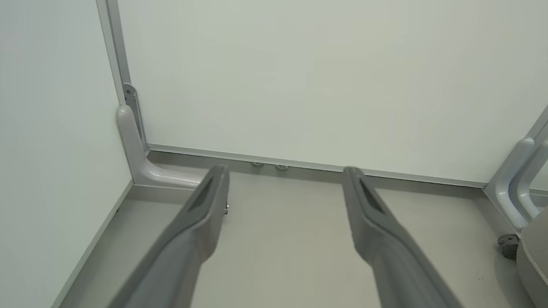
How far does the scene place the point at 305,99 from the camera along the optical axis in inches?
25.01

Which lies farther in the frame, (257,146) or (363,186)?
(257,146)

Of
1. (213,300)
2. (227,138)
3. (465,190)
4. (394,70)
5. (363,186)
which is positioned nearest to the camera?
(363,186)

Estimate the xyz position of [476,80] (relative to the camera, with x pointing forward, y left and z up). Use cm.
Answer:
(59.8, -43.4, 16.0)

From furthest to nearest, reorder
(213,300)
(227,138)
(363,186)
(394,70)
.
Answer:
(227,138) → (394,70) → (213,300) → (363,186)

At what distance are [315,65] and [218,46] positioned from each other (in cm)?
19.8

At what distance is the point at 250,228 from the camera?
2.133 ft

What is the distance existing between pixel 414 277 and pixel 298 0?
548mm

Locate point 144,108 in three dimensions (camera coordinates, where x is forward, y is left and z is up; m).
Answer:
(0.660, 0.299, 0.106)

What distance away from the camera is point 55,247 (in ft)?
1.284

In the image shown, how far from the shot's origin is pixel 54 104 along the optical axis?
0.361 meters

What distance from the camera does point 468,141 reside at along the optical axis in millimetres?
691

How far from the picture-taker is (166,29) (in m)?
0.555

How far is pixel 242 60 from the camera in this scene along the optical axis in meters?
0.587

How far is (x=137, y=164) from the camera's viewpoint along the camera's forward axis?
589 millimetres

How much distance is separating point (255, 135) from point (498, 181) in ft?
2.162

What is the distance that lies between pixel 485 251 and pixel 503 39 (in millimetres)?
490

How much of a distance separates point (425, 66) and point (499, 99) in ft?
0.680

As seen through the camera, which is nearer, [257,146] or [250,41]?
[250,41]

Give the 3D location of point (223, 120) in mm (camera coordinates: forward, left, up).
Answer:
(674, 118, 79)

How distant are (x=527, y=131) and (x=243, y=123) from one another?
0.691m

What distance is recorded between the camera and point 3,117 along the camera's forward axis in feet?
0.941

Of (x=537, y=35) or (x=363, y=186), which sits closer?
(x=363, y=186)
